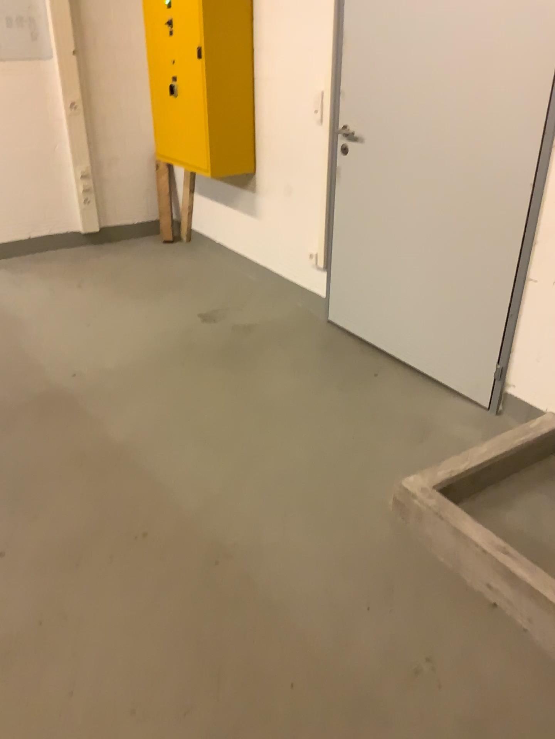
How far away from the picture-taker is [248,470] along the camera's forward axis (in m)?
2.29

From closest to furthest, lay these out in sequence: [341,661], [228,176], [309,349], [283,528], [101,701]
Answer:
[101,701]
[341,661]
[283,528]
[309,349]
[228,176]

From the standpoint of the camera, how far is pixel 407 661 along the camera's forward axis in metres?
1.59

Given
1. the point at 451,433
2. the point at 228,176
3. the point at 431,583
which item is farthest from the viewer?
the point at 228,176

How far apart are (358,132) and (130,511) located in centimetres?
196

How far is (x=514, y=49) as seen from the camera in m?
2.08

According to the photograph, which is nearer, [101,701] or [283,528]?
[101,701]

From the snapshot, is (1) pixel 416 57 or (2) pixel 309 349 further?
(2) pixel 309 349

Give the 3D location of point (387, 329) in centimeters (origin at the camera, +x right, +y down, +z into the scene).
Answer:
(55, -16, 304)

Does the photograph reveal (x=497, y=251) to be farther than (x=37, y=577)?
Yes

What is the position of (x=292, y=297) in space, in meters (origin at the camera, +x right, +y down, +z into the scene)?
(0.10, -0.40, 3.79)

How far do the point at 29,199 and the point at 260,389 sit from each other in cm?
262

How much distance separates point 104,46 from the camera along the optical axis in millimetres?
4230

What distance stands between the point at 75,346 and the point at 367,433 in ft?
5.40

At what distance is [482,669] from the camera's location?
1.57 m

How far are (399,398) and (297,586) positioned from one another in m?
1.19

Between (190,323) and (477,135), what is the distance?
1828mm

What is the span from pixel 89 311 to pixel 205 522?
2.01m

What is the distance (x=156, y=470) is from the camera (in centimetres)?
230

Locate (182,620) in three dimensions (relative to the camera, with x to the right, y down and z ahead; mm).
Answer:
(-260, 717, 1699)

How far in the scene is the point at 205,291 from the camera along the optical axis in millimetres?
3908

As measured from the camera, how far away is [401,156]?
2.66m

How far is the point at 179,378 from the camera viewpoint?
9.61ft
